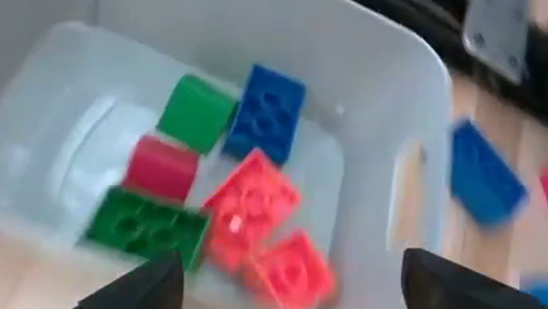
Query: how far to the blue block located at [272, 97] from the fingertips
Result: The gap is 5.4 inches.
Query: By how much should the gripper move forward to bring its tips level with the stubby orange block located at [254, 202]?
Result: 3.7 inches forward.
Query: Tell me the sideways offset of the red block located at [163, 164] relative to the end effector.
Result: Roughly 2.0 inches left.
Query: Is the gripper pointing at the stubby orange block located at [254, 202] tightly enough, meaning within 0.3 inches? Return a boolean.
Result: false
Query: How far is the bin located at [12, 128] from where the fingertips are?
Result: Around 6.2 inches, I'd say.
